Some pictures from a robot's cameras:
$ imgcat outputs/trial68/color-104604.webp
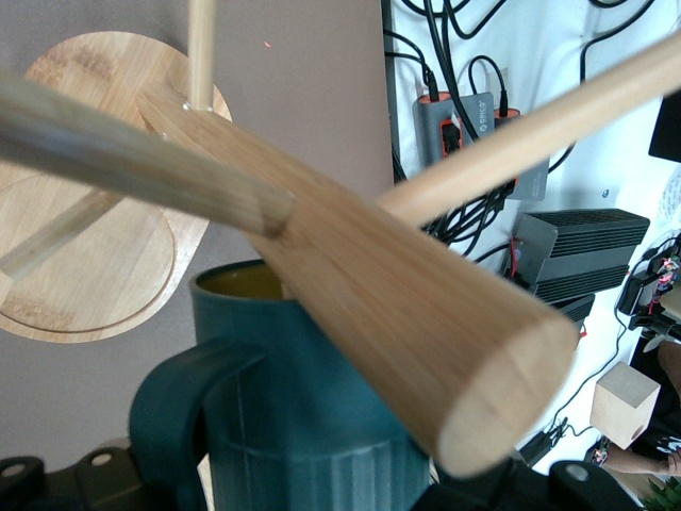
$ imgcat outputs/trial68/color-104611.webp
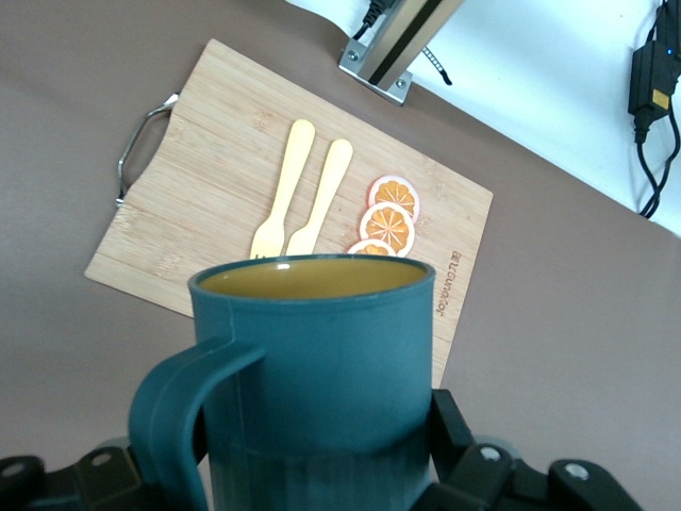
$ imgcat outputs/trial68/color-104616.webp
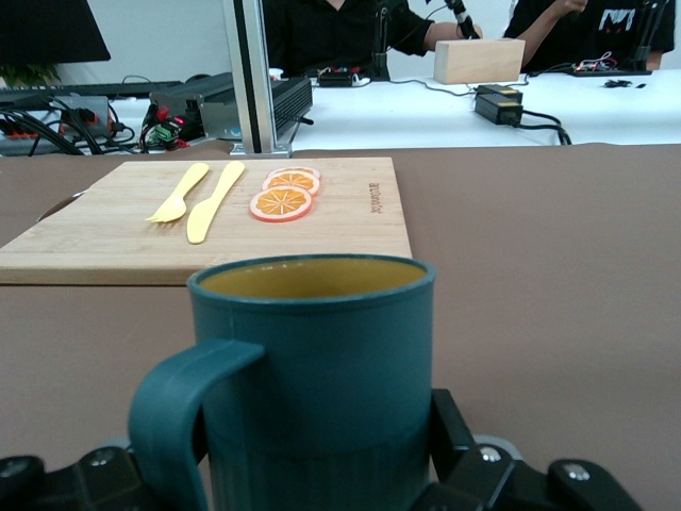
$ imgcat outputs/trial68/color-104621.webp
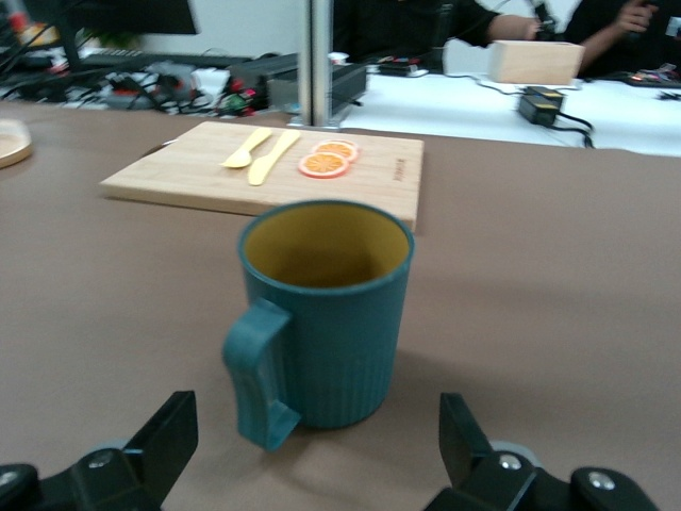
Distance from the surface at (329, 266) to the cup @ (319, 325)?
about 68 mm

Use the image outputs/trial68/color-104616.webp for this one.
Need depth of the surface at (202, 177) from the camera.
about 441 mm

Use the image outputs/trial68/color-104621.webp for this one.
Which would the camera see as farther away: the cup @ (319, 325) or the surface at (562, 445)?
the surface at (562, 445)

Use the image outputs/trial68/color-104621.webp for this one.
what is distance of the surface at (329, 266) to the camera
about 235 mm

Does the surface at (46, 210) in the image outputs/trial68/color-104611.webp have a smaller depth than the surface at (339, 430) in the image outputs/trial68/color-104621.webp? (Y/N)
N

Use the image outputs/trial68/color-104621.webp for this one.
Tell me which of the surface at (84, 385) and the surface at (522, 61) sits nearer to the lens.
the surface at (84, 385)

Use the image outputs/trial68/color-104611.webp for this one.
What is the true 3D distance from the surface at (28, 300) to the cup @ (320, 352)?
about 318 mm

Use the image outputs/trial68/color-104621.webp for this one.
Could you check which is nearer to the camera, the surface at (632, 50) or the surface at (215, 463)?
the surface at (215, 463)

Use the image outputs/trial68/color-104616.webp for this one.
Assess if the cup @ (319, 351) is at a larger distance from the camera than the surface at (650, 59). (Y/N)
N

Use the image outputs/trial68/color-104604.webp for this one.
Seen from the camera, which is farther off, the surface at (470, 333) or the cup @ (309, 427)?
the cup @ (309, 427)

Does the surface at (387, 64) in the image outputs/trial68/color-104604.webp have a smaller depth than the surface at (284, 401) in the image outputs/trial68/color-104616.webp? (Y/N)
N

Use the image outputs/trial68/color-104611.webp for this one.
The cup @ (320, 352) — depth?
about 101 mm

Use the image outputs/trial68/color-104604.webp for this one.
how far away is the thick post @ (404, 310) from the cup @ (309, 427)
about 55 mm

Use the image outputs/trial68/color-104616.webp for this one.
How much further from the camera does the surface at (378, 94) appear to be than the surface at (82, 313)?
about 675 mm

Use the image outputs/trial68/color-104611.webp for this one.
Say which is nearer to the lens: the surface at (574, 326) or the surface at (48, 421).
the surface at (48, 421)

